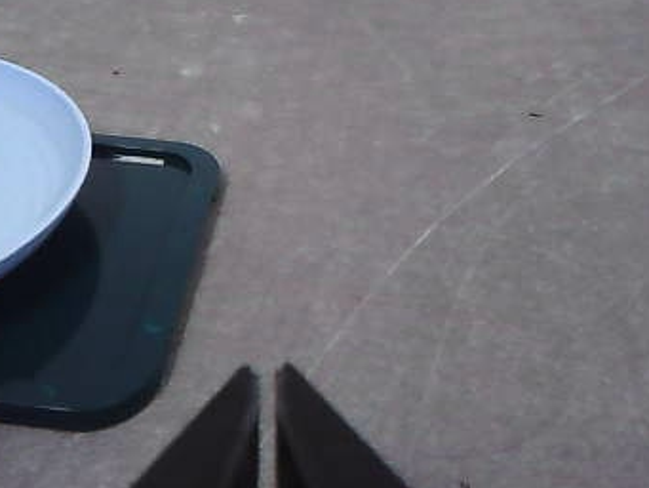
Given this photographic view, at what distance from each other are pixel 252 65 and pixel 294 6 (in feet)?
0.323

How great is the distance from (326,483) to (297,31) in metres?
0.464

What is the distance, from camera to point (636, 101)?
0.486m

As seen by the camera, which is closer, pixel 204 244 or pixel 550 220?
pixel 204 244

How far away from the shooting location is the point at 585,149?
0.438m

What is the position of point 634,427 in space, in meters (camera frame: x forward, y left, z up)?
(0.291, -0.099, -0.059)

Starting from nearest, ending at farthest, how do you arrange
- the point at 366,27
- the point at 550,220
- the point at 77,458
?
the point at 77,458
the point at 550,220
the point at 366,27

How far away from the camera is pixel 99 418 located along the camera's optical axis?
0.264 m

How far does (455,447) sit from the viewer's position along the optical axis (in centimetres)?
27.6

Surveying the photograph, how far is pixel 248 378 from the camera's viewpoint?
0.114 m

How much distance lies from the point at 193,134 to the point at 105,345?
0.153m

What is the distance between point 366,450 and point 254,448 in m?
0.015

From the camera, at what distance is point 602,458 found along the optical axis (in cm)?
28.0

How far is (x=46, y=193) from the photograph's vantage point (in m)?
0.333

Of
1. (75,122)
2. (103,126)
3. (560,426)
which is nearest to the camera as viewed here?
(560,426)

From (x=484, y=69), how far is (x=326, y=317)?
24.5 centimetres

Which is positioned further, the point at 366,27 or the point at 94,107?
the point at 366,27

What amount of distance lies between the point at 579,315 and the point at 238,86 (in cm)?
22.0

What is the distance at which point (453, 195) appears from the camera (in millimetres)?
392

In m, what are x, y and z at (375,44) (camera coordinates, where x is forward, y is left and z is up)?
(0.519, -0.031, 0.121)

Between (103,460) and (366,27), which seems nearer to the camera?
(103,460)

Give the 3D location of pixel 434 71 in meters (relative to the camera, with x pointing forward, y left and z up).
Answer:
(0.496, -0.064, 0.100)

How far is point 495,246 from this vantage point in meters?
0.363
